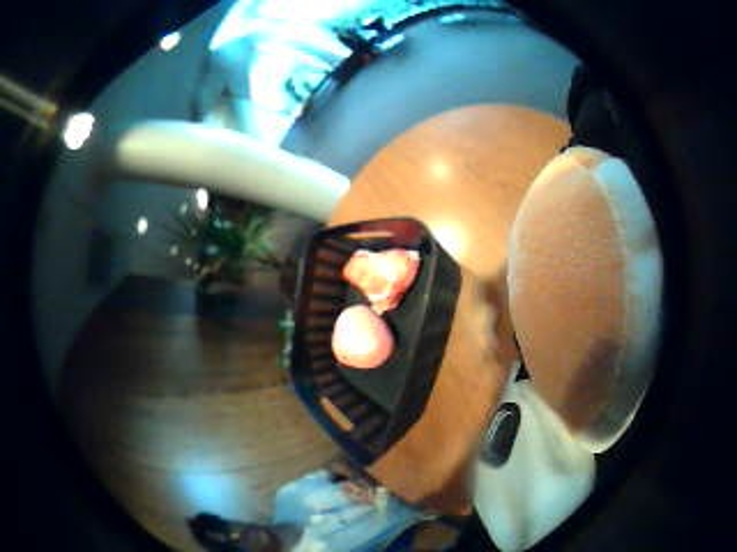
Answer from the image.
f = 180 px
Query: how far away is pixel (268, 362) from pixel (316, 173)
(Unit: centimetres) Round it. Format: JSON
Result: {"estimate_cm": 160}
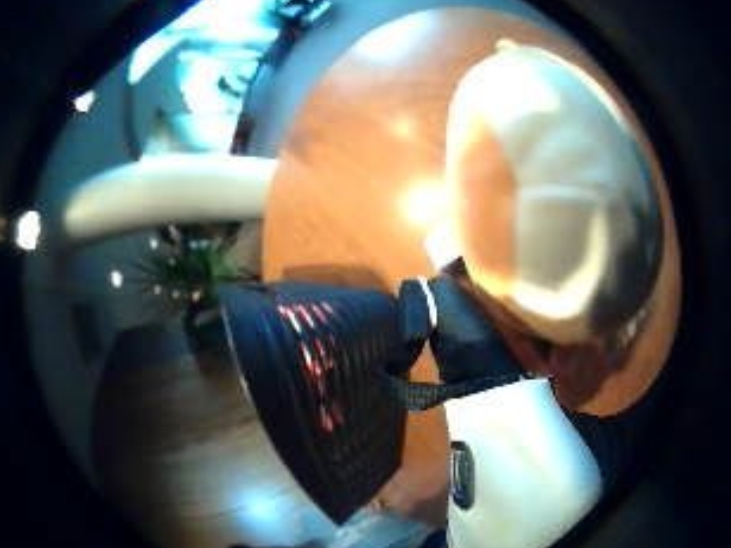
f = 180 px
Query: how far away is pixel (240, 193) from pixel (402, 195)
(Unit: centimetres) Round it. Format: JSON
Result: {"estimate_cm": 133}
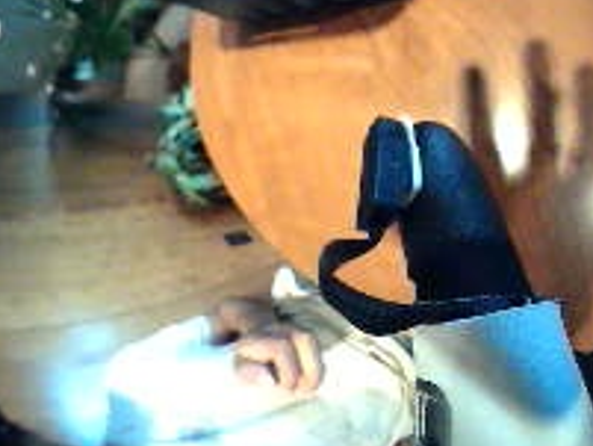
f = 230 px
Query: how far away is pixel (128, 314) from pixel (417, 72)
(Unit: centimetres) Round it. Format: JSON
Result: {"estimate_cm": 70}
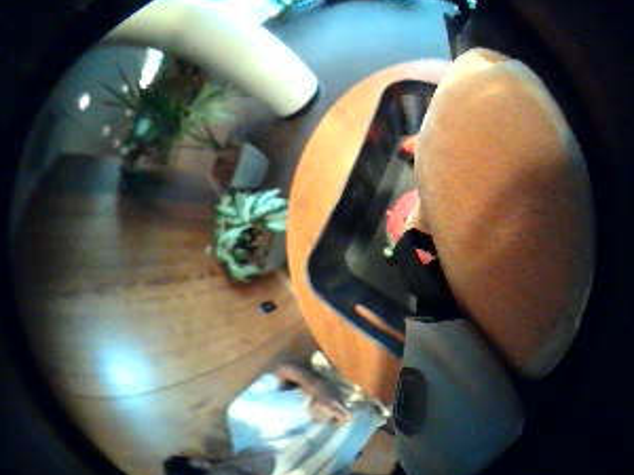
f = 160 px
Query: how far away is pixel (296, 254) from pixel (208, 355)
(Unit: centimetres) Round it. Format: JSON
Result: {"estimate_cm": 61}
